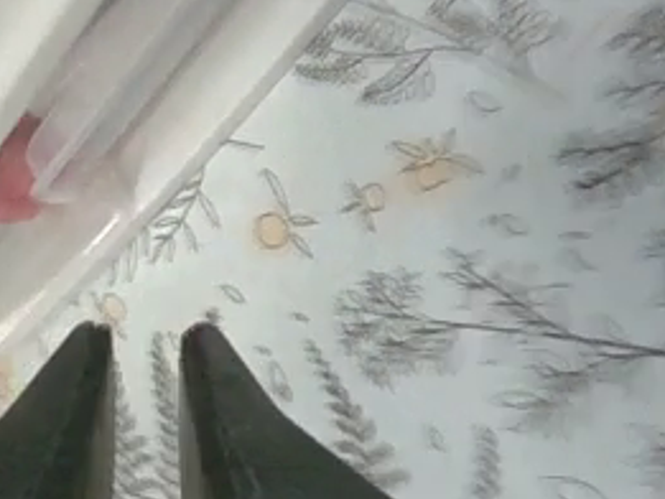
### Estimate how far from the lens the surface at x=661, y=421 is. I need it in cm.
20.2 centimeters.

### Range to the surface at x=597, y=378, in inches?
8.2 inches.

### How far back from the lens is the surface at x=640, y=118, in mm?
199 millimeters.

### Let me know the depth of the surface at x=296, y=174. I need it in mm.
241 millimeters.

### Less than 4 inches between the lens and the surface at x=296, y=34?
No.

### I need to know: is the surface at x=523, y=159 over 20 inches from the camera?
No.

